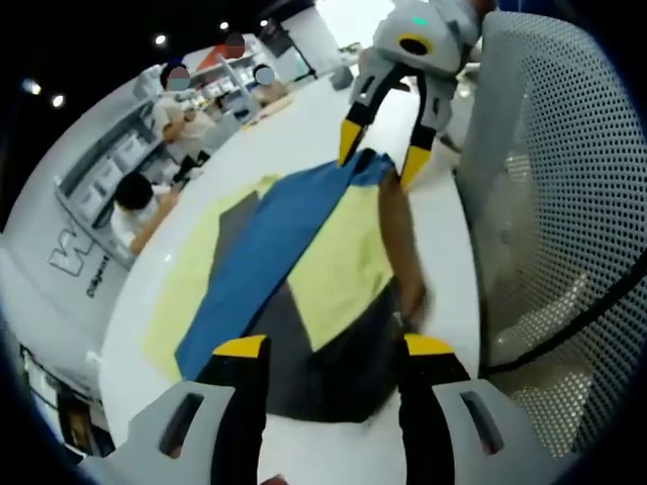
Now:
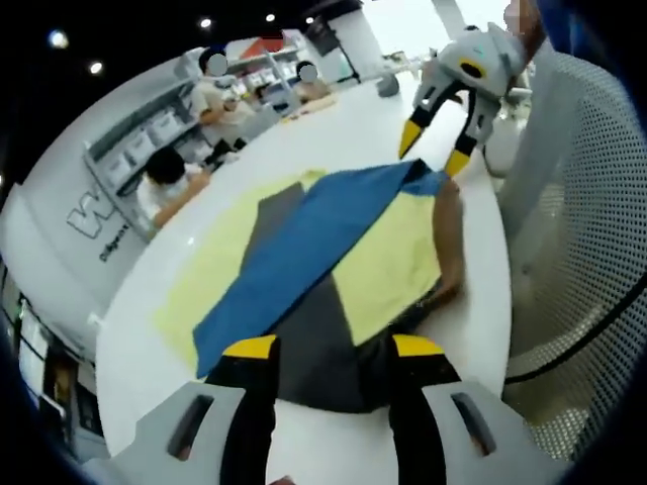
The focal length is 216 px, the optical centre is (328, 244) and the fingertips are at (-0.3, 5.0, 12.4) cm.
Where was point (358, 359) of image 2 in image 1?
[323, 366]
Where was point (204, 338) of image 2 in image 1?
[185, 359]
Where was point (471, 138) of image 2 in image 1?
[428, 129]
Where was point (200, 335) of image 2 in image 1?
[181, 357]
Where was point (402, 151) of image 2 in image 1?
[345, 150]
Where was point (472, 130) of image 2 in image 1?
[428, 119]
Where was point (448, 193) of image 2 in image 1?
[394, 181]
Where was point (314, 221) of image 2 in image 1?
[269, 229]
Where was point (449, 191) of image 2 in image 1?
[394, 178]
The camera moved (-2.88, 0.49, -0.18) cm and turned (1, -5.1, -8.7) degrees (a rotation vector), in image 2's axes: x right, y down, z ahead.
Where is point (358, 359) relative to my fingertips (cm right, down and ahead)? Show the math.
Match in image 1: (323, 366)
Lens distortion: too large to triangulate
Estimated depth: about 13.4 cm
Right of the camera: about 2.1 cm
Down from the camera: about 8.0 cm
Offset = (right, down, depth) - fingertips = (2.1, 8.0, 13.4) - (-0.3, 5.0, 12.4) = (2.4, 3.0, 1.0) cm
Between the fingers? no
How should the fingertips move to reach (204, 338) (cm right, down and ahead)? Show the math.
Match in image 1: (185, 359)
Lens distortion: too large to triangulate
Estimated depth: about 19.5 cm
Right of the camera: about -13.9 cm
Down from the camera: about 10.6 cm
Offset = (right, down, depth) - fingertips = (-13.9, 10.6, 19.5) - (-0.3, 5.0, 12.4) = (-13.6, 5.6, 7.1) cm
Between the fingers? no
